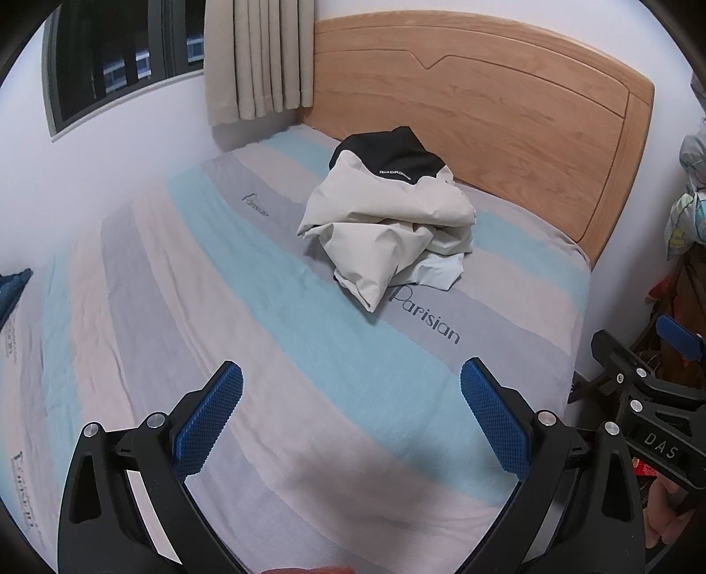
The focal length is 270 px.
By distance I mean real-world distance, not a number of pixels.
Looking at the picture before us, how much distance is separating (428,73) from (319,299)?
2.317 feet

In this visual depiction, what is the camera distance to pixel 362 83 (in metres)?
0.733

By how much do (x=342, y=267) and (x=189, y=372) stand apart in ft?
0.886

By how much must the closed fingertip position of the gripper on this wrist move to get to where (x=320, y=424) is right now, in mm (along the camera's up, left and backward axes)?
(-118, 33, -153)

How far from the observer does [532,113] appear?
0.445m

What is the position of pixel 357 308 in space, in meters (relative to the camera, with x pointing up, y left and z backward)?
(-0.028, -0.011, -0.419)

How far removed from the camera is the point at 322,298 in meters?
0.429

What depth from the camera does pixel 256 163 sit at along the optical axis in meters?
0.826

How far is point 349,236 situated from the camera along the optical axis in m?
0.386

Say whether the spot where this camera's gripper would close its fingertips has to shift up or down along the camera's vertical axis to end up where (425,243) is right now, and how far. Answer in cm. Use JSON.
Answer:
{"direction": "up", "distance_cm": 10.9}

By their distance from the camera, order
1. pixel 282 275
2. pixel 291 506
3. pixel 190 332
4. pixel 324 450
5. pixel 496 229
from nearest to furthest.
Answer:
pixel 291 506 < pixel 324 450 < pixel 190 332 < pixel 282 275 < pixel 496 229

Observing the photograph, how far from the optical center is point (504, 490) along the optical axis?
8.79 inches

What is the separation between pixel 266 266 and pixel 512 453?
1.559 ft

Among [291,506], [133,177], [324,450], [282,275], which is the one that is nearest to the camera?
[291,506]

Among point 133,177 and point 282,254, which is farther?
point 133,177

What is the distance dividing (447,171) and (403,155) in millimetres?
114

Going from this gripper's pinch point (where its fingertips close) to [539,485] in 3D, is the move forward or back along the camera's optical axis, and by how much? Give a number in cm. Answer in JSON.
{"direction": "back", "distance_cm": 9.2}

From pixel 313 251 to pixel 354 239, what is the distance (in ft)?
0.492

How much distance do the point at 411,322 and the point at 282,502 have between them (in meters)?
0.299

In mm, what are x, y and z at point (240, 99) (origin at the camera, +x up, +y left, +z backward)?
(683, 390, -742)

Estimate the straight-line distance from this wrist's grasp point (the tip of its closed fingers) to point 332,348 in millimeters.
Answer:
245

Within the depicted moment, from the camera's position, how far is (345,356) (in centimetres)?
36.1

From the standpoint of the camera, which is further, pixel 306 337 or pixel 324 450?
pixel 306 337

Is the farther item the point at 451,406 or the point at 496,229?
the point at 496,229

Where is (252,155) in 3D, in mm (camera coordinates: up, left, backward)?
(490, 355, -861)

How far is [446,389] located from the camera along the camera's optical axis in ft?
1.063

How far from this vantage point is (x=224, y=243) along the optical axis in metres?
0.536
